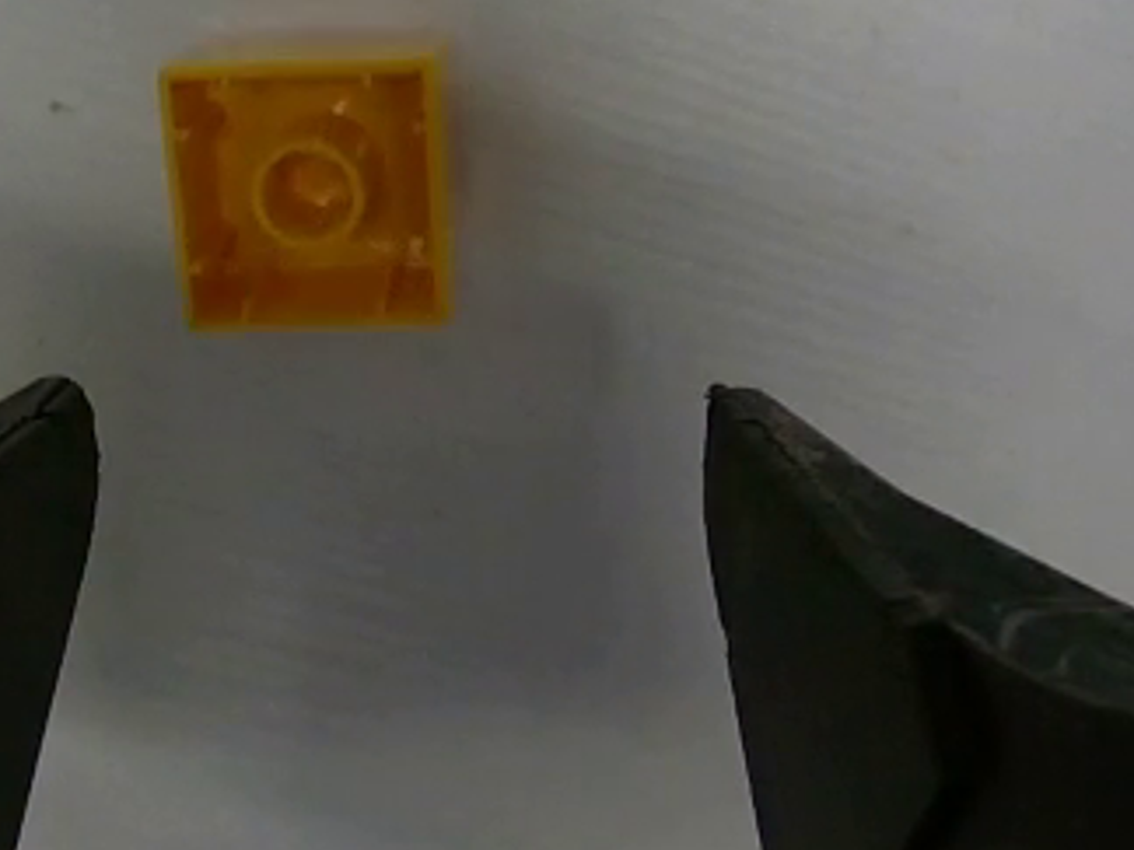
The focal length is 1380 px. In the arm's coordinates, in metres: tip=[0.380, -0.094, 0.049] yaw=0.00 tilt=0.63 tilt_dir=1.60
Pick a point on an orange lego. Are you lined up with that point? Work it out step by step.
Orange lego: at (302, 152)
Spot straight below the gripper: (411, 313)
Error right in the image ≈ -0.012 m
Error up in the image ≈ 0.026 m
Image right, in the arm's axes = (cos(yaw), sin(yaw)) = (cos(0.00), sin(0.00)) = (1.000, 0.000)
Image up, in the arm's axes = (-sin(yaw), cos(yaw)) = (0.000, 1.000)
Move = error right × image right + error up × image up = -0.012 × (1.000, 0.000) + 0.026 × (0.000, 1.000) = (-0.012, 0.026) m
Goal = tip + move = (0.380, -0.094) + (-0.012, 0.026) = (0.368, -0.068) m
Distance to move = √((-0.012)² + 0.026²) = 0.029 m
Lined up (within 0.02 m)? 0.029 ≥ 0.02, so no
